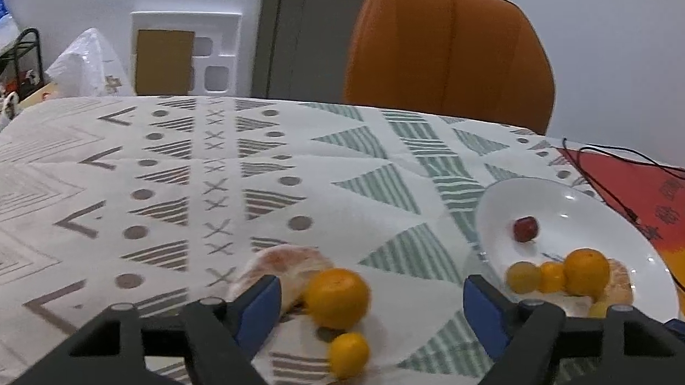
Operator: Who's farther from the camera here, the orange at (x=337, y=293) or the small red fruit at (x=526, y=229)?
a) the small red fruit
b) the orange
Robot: a
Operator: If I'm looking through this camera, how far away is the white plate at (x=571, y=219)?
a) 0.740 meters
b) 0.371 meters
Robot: b
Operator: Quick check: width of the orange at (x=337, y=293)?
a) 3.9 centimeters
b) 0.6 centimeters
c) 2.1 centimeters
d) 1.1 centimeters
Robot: a
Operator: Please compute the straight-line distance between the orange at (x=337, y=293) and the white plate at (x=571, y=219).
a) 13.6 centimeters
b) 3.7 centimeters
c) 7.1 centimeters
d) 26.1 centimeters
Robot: d
